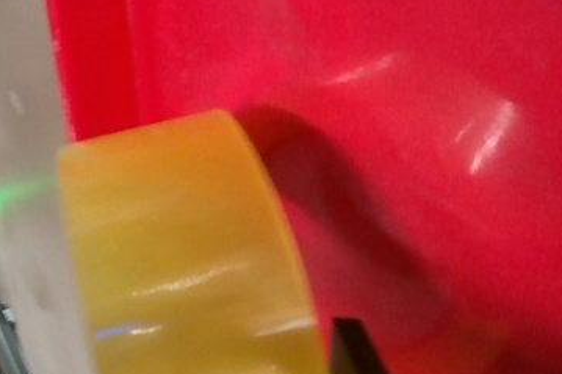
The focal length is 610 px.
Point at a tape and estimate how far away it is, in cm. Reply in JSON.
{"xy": [190, 315], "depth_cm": 12.7}
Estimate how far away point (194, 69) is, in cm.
22.3
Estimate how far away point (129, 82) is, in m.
0.271
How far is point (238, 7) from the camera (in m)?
0.186
